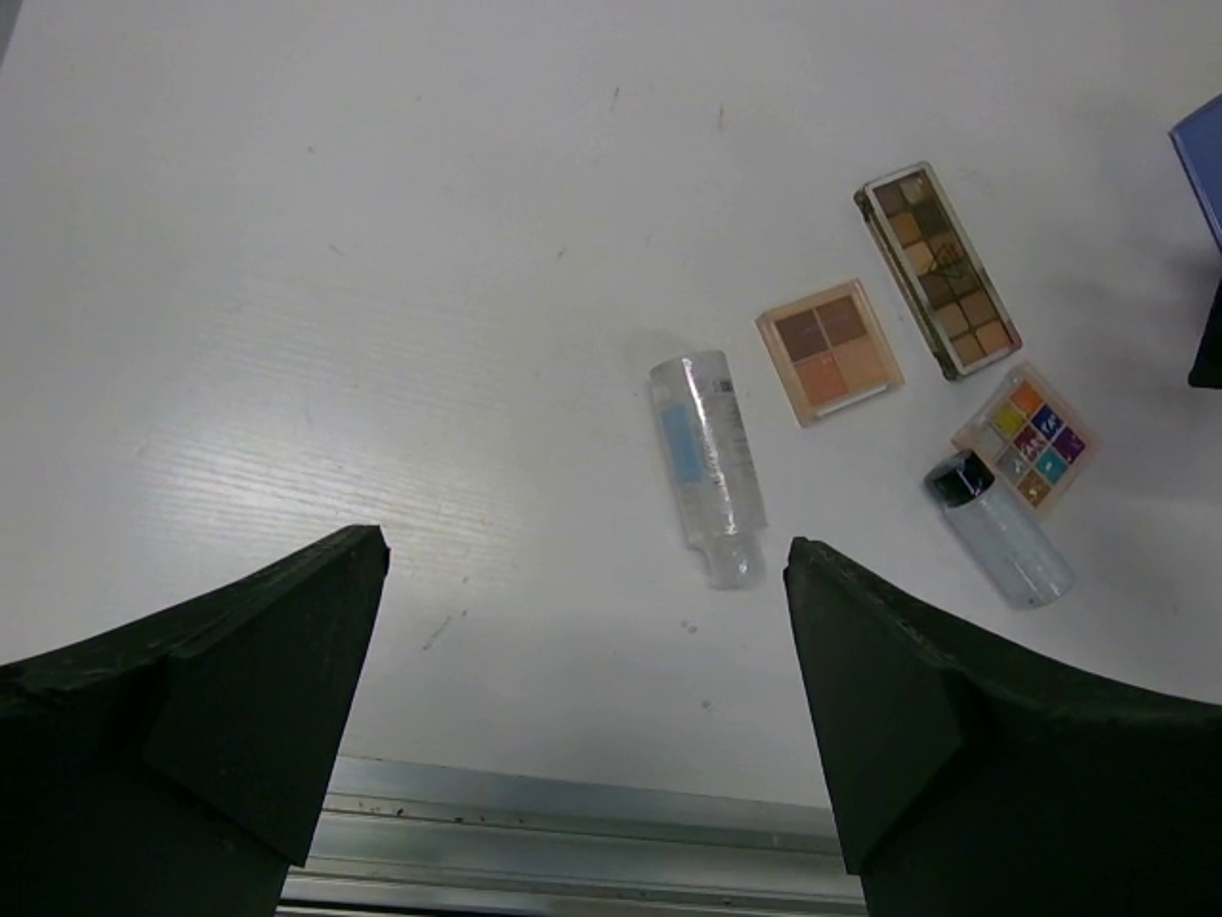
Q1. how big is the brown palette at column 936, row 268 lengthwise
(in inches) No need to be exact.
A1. Roughly 5 in.

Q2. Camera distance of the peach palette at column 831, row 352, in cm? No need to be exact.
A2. Roughly 43 cm.

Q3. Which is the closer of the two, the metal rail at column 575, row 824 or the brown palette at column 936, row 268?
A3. The metal rail.

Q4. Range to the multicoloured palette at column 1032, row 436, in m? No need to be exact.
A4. Roughly 0.45 m.

